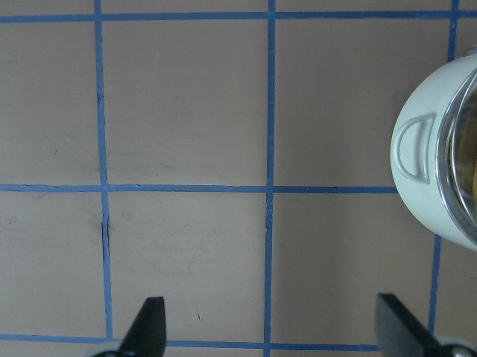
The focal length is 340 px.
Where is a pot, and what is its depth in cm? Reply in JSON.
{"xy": [434, 134], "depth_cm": 34.7}
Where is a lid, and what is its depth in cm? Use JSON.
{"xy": [457, 201], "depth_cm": 34.7}
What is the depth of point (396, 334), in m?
0.126
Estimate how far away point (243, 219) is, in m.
0.496
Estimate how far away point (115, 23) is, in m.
0.475
